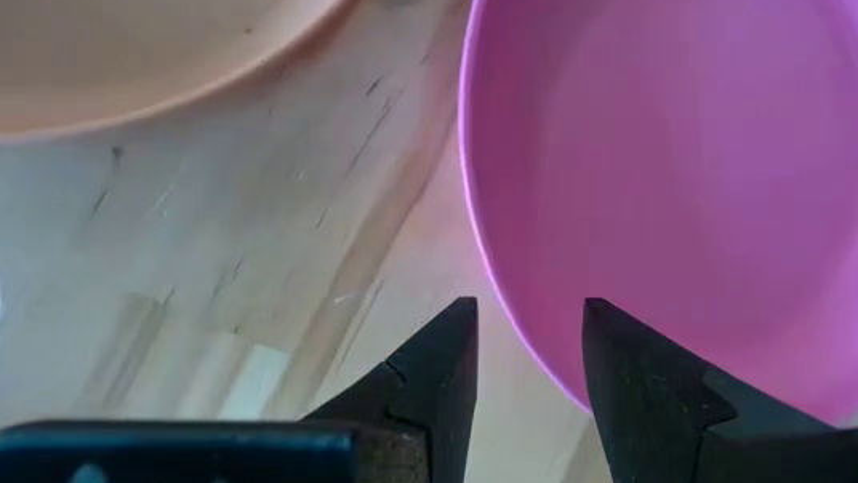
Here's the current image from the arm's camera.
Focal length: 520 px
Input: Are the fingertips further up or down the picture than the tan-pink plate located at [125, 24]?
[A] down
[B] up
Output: A
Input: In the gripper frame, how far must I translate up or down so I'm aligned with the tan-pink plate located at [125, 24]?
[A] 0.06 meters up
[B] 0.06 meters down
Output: A
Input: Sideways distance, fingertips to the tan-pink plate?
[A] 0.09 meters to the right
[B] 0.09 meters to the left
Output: B
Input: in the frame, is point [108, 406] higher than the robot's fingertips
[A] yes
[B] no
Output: B
